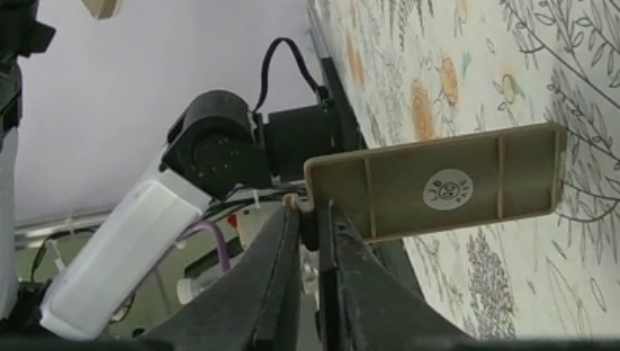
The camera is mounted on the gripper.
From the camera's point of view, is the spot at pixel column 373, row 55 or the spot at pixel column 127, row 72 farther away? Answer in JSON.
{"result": "spot at pixel column 127, row 72"}
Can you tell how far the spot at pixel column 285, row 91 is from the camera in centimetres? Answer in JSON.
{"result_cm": 88.5}
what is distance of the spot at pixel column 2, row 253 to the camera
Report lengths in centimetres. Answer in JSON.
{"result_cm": 58.6}
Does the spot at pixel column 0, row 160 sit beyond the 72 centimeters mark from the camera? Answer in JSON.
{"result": false}
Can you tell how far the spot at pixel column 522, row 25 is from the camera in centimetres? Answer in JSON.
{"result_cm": 15.7}
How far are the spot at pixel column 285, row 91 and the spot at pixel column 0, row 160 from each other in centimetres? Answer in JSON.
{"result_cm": 41.2}
